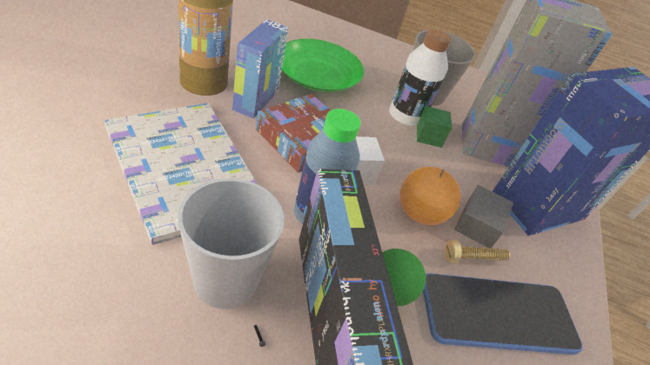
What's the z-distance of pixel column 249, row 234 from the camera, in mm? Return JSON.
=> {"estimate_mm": 410}
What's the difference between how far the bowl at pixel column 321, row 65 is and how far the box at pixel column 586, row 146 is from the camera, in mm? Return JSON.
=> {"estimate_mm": 234}
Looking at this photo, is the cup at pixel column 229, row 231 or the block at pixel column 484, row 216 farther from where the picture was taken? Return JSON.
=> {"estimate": "block"}
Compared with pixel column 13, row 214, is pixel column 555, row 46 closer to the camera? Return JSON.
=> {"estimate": false}
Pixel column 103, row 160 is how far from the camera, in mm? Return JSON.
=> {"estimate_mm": 485}
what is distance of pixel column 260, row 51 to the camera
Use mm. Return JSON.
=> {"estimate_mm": 515}
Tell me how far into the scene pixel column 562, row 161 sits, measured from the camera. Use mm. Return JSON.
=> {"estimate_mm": 478}
